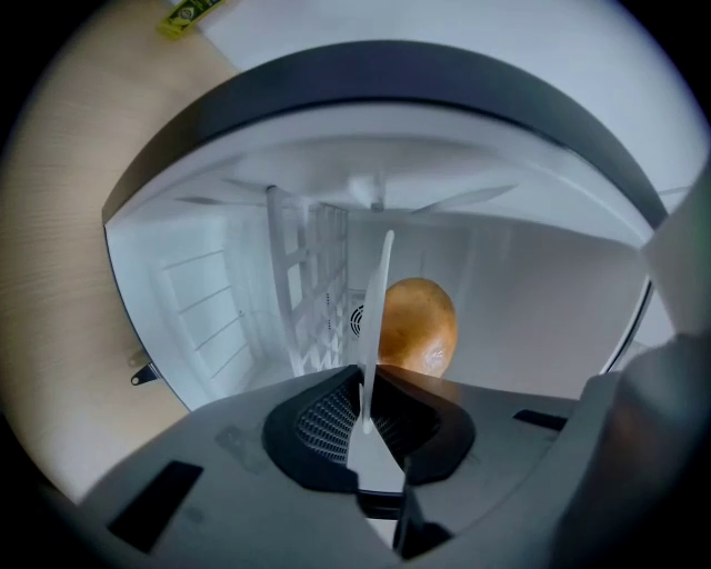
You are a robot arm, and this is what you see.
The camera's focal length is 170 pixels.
How far back is pixel x=238, y=236 relative to the food located at x=418, y=328, as seen by the camera? (Unit: metres) About 0.121 m
How much farther from the viewer is pixel x=274, y=338 than pixel x=208, y=292? (Unit: metres) About 0.116 m
Give the depth of pixel x=358, y=219 relative to the camera. (Unit: metres) About 0.212 m
Give me the depth of pixel x=349, y=267. (Unit: metres) About 0.239 m
Please tell me the depth of pixel x=277, y=366 as seen from the camera. (Unit: metres) About 0.339 m
Distance from the food located at x=418, y=328 to pixel x=238, y=236? (Unit: metres) About 0.281 m
Can you tell how far pixel x=281, y=355 is from the camera? (Unit: metres) About 0.330 m
